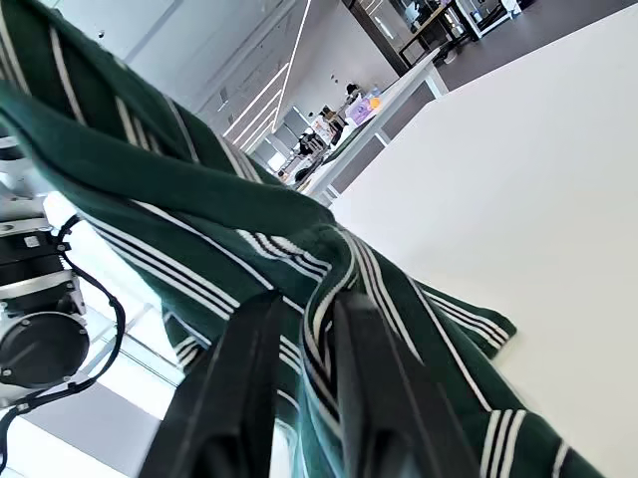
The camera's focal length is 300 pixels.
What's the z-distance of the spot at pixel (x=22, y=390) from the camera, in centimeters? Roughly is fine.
25
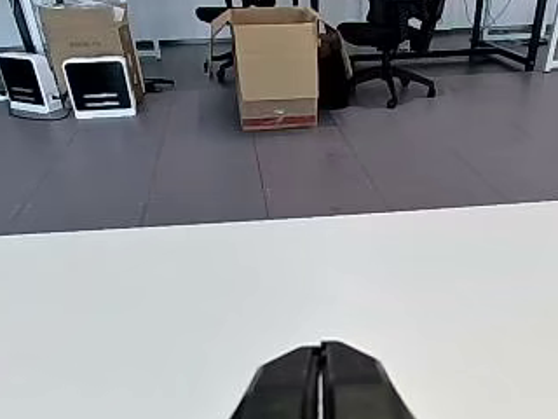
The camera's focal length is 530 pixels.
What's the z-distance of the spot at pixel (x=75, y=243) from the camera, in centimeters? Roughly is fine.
45
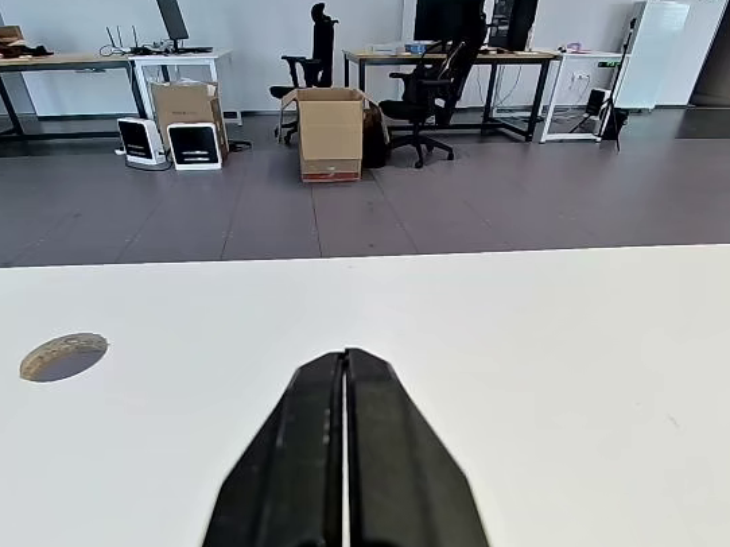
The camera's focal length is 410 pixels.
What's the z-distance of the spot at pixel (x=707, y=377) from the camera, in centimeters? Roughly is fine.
31
